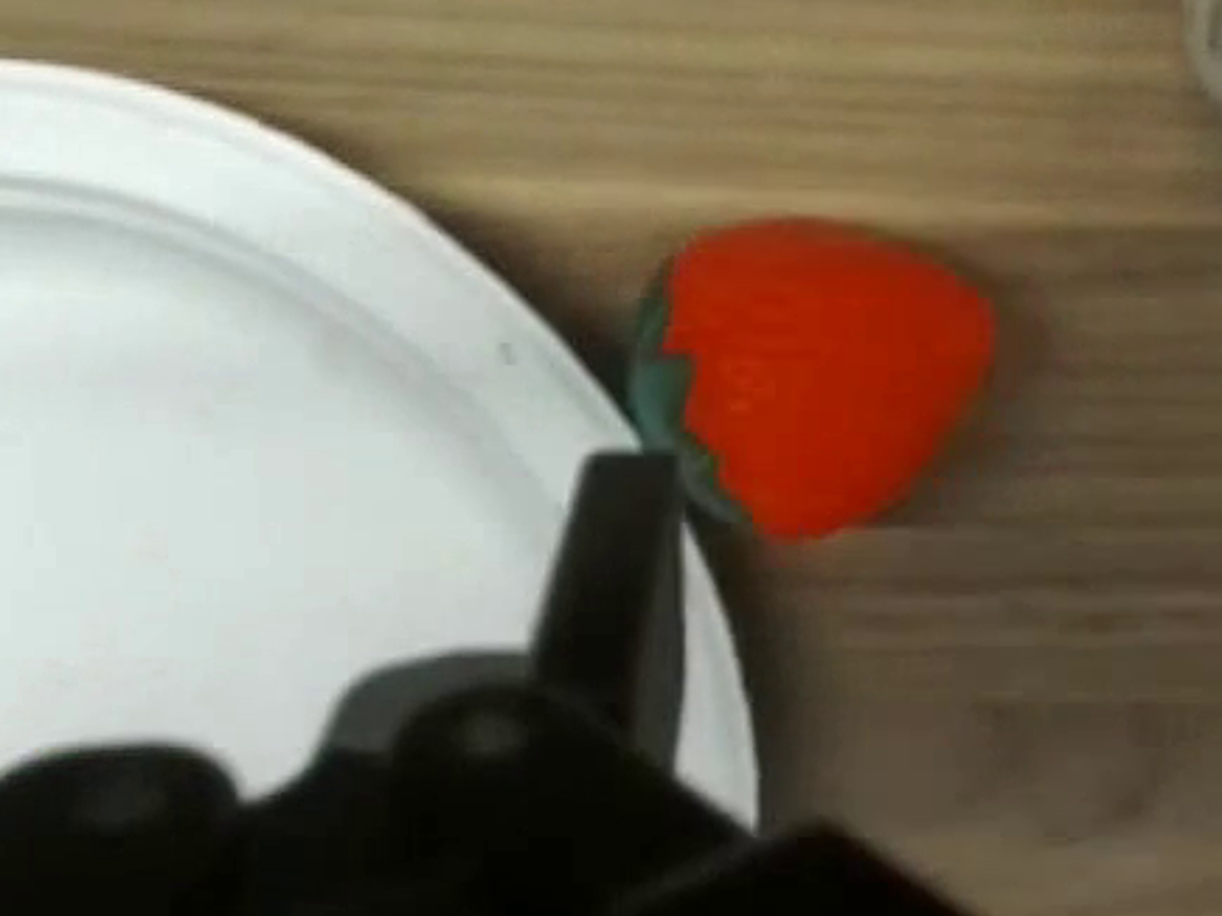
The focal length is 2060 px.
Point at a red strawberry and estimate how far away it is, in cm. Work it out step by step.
Pixel: (810, 352)
Opposite edges: (647, 295), (941, 442)
Span in the image = √((941 − 647)² + (442 − 295)²) = 329 px
Real span ≈ 4.4 cm
Distance = focal length × real span ÷ span in the image = 2060 × 4.4 ÷ 329 = 27.6 cm
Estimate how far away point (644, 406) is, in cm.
27.9
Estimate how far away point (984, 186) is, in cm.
30.6
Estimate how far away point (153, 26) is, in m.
0.305
